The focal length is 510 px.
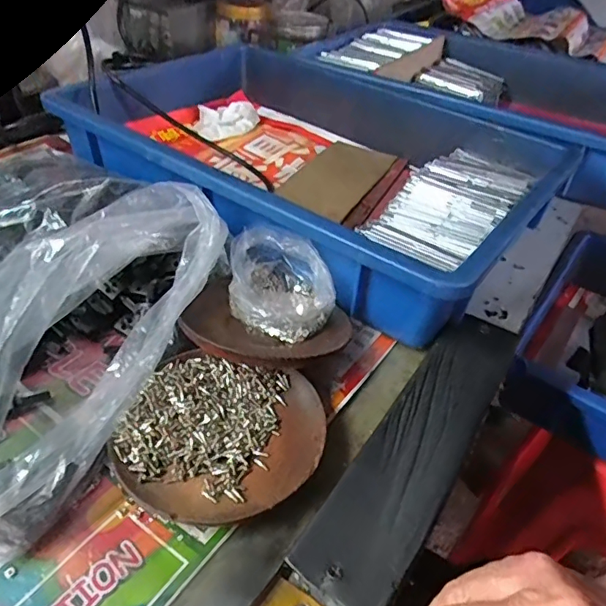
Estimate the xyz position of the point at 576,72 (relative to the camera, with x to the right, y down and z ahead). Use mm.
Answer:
(399, -336, 743)

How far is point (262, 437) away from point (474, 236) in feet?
0.82

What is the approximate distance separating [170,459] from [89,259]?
0.475ft

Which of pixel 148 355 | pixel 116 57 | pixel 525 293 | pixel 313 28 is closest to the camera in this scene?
pixel 148 355

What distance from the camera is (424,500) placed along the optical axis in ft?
0.89

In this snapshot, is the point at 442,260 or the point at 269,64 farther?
the point at 269,64

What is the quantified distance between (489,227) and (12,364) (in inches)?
14.24

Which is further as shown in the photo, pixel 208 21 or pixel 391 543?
pixel 208 21

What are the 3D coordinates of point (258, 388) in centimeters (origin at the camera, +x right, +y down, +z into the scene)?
(-2.7, 5.2, 31.0)

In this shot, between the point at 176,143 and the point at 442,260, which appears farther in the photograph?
the point at 176,143

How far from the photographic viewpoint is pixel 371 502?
265mm

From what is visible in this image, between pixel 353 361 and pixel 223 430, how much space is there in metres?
0.11

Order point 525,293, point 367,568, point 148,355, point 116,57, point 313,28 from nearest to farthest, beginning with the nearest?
point 367,568, point 148,355, point 525,293, point 116,57, point 313,28

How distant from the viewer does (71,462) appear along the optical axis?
249 millimetres

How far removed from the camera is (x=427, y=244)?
41.5 centimetres

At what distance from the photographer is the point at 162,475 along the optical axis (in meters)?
0.26

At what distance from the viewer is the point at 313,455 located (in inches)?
10.75

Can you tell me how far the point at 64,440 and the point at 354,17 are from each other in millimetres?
939

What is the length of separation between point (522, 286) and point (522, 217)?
86 mm

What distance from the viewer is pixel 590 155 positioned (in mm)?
514

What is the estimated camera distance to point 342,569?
0.24 metres

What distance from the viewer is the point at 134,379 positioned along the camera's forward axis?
0.922ft

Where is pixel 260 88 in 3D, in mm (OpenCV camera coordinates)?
(-56, -283, 673)
